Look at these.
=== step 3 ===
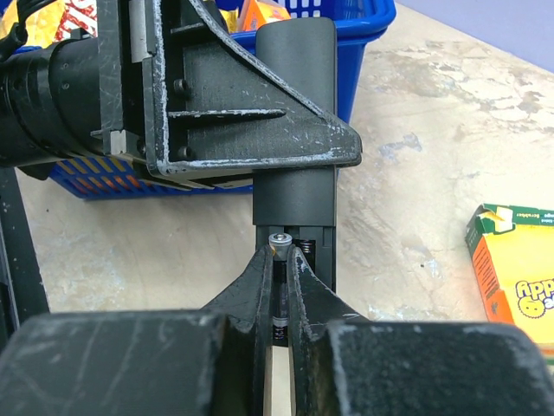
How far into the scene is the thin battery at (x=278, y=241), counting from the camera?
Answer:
14.0 cm, roughly.
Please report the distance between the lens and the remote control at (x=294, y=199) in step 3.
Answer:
I'd say 14.9 cm.
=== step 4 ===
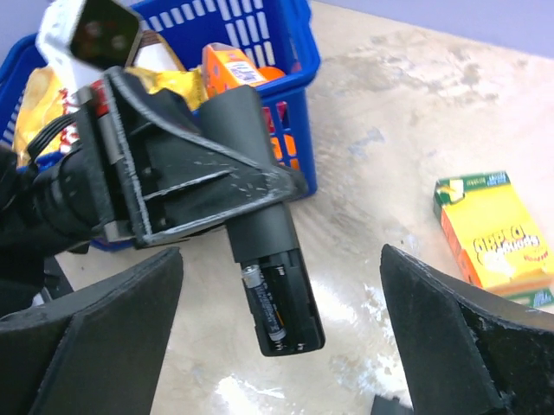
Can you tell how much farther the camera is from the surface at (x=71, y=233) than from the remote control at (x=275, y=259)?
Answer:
Around 3.8 cm deeper.
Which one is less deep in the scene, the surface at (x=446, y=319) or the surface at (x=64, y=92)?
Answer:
That's the surface at (x=446, y=319).
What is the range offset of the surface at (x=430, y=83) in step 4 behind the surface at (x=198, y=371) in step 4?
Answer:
It's 13.3 cm farther away.
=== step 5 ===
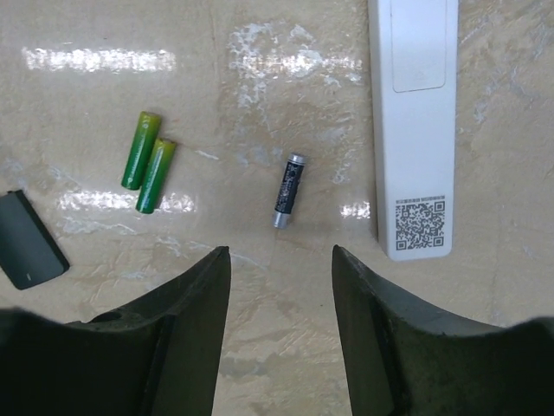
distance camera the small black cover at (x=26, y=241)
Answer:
Estimated at 20.2 cm.
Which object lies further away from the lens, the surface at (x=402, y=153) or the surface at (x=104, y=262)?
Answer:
The surface at (x=104, y=262) is further away.
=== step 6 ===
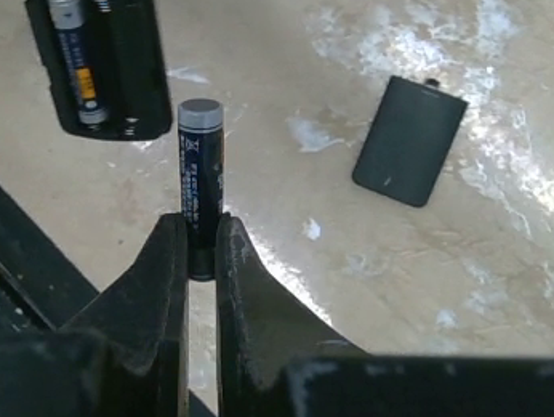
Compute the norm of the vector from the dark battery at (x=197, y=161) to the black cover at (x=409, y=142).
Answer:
About 19.4 cm, straight-line.
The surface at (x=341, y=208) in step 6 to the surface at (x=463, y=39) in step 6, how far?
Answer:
I'd say 10.0 cm.
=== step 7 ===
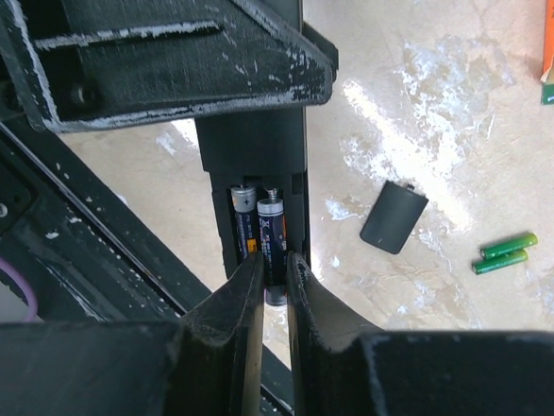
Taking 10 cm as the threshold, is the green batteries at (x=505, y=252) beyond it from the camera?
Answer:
yep
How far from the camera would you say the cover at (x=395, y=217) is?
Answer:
Looks like 31.4 cm.
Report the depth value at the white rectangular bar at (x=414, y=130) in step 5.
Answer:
Roughly 16.2 cm.
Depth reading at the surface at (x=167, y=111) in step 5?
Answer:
The camera is 18.2 cm from the surface at (x=167, y=111) in step 5.
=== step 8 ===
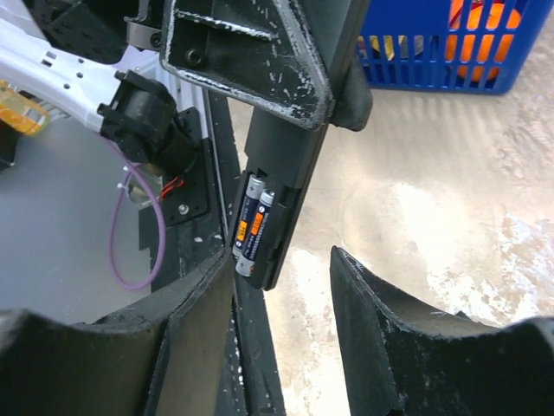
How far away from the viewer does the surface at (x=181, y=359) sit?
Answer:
Roughly 7.4 cm from the viewpoint.
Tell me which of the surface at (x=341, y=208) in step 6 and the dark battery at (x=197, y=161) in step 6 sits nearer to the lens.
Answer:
The dark battery at (x=197, y=161) in step 6 is nearer the lens.
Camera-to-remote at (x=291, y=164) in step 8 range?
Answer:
The camera is 12.9 cm from the remote at (x=291, y=164) in step 8.
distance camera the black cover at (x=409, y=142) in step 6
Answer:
That's 30.7 cm.
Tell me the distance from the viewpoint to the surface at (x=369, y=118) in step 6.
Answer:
Close to 31.3 cm.
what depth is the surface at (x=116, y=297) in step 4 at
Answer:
9.0 cm from the camera.
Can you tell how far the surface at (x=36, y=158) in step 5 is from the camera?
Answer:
Approximately 19.2 cm.
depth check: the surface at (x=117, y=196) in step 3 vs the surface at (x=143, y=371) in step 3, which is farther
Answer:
The surface at (x=117, y=196) in step 3 is the more distant one.
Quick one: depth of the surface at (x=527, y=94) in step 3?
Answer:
The surface at (x=527, y=94) in step 3 sits about 45.5 cm away.
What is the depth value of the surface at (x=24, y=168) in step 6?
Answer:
Roughly 33.5 cm.
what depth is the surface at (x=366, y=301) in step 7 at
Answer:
It's about 33.8 cm away.
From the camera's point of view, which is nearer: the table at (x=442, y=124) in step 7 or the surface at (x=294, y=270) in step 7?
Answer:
The surface at (x=294, y=270) in step 7, I think.
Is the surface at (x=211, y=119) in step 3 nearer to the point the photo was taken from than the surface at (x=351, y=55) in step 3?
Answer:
yep
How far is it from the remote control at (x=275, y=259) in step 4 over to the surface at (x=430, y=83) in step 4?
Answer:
Looks like 45.7 cm.
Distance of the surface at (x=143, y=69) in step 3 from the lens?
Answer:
Close to 13.8 cm.
